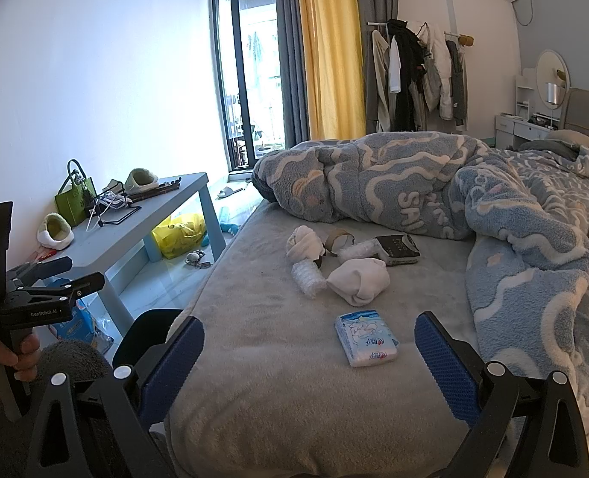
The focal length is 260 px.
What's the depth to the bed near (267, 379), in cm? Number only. 25.1
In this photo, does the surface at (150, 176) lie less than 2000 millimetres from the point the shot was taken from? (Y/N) Y
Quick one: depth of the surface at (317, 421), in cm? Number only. 20.9
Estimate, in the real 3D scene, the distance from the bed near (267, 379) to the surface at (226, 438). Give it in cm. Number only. 8.1
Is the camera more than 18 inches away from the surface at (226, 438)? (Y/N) N
